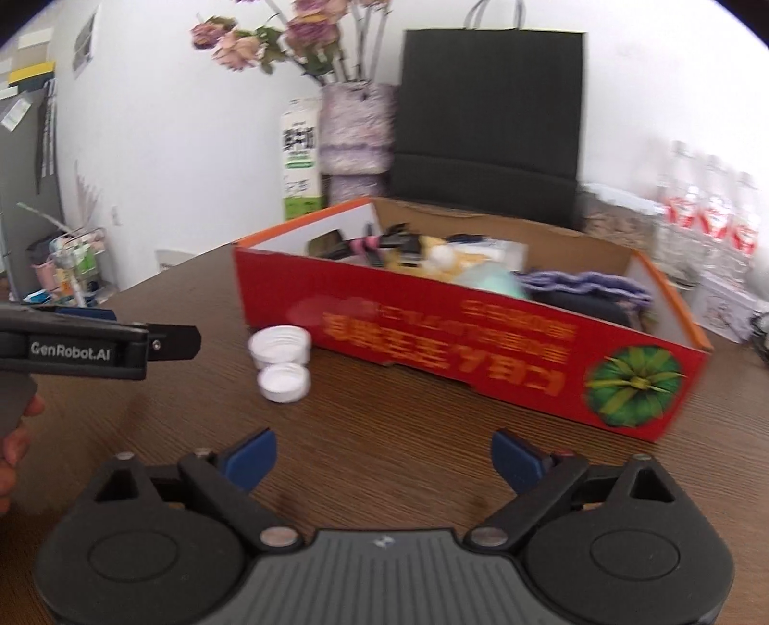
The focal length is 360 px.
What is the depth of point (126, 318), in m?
0.300
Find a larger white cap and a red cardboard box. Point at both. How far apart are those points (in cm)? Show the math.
Larger white cap: pixel (279, 343), depth ≈ 23.3 cm
Red cardboard box: pixel (577, 368), depth ≈ 17.5 cm
Offset in the image plane ≈ 17.7 cm
Depth offset = 23.3 - 17.5 = 5.8 cm
Total distance = sqrt(offset in the image plane^2 + depth offset^2) = sqrt(17.7^2 + 5.8^2) = 18.6 cm
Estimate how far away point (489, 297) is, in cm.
17.7
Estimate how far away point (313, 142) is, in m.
0.509
